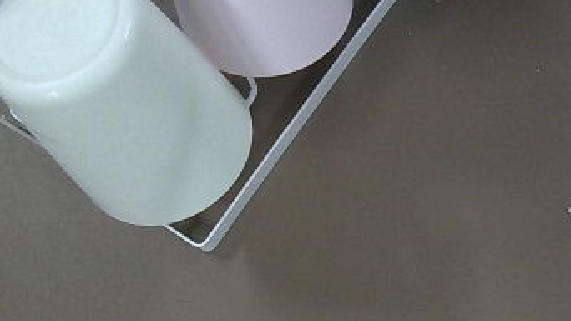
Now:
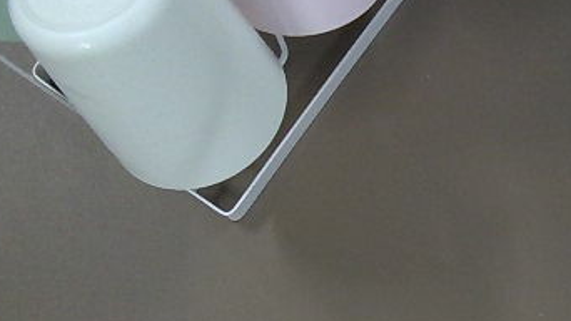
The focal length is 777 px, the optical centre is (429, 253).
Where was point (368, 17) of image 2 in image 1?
[333, 56]
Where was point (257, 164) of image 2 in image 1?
[228, 197]
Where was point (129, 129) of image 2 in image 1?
[98, 170]
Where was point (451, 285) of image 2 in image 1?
[417, 311]
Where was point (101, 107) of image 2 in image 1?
[70, 151]
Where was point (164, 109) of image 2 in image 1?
[131, 151]
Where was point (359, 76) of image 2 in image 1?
[327, 110]
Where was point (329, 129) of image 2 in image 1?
[298, 162]
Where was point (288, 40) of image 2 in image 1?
[256, 80]
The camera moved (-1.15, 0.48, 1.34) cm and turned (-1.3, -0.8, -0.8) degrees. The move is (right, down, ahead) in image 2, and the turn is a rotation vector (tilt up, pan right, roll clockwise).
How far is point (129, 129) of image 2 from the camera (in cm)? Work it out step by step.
Same point in image 1: (98, 170)
Lens distortion: small
With the camera's turn undone = (98, 170) rotated by (1.3, 0.8, 0.8) degrees = (111, 148)
Disparity in y = 148 − 129 = 19 px
Pixels from centre = 148 − 253 = -105 px
Depth = (focal length × move down − pixels from centre × move ahead) ÷ disparity = (777 × 0.48 − (-105) × 1.34) ÷ 19 = (372.96 − (-140.7)) ÷ 19 = 513.66 ÷ 19 = 27.0 cm
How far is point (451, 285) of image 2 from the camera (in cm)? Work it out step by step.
Same point in image 1: (417, 311)
Lens distortion: small
With the camera's turn undone = (417, 311) rotated by (1.3, 0.8, 0.8) degrees = (427, 293)
Disparity in x = 427 − 451 = -24 px
Pixels from centre = 427 − 429 = -2 px
Depth = (focal length × move right − pixels from centre × move ahead) ÷ disparity = (777 × (-1.15) − (-2) × 1.34) ÷ (-24) = (-893.55 − (-2.68)) ÷ (-24) = -890.87 ÷ (-24) = 37.1 cm
